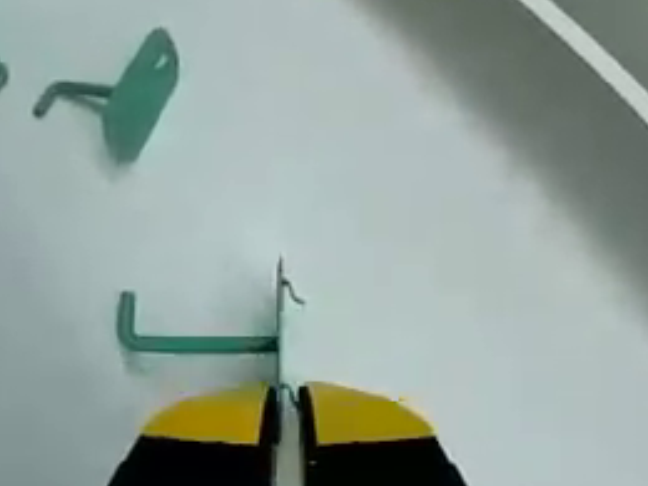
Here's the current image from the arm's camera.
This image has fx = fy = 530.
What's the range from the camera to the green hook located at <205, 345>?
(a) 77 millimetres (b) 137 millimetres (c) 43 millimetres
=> b
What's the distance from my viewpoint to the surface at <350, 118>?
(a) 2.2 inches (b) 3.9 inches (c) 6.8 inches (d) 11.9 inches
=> c
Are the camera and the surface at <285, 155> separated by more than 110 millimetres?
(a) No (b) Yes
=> b
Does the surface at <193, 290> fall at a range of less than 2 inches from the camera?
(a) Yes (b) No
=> b
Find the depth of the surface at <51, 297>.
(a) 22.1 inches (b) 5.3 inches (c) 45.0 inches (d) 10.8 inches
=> b
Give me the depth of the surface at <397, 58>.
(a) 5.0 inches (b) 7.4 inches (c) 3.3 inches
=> b
